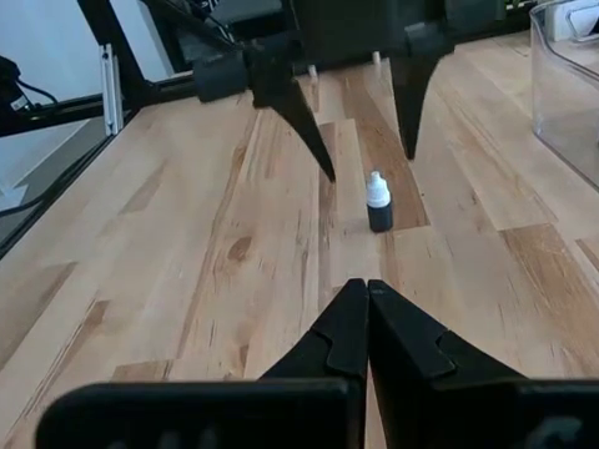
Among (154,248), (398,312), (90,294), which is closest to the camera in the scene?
(398,312)

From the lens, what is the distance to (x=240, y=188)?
1.389 ft

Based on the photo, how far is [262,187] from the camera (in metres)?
0.415

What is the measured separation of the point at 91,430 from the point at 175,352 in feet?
0.807

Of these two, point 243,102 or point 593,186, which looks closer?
point 593,186

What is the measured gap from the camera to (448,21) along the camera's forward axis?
21.7cm

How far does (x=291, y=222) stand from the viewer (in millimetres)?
355

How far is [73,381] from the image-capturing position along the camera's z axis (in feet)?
0.880

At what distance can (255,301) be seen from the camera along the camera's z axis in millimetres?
289

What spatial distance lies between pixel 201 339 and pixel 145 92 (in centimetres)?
57.1

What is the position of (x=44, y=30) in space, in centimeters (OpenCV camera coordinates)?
(-153.0, -116.7, 253.4)

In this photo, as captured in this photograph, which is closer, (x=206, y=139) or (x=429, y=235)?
(x=429, y=235)

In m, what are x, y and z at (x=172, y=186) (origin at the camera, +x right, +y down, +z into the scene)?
(-0.140, -0.042, 0.463)

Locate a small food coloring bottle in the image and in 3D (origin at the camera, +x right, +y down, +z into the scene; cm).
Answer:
[379,203], at (6.0, -1.5, 30.1)

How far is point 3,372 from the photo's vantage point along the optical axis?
0.289m

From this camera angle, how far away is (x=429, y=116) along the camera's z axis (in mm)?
459

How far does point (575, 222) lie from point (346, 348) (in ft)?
0.921

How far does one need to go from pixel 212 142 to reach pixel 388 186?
10.61 inches
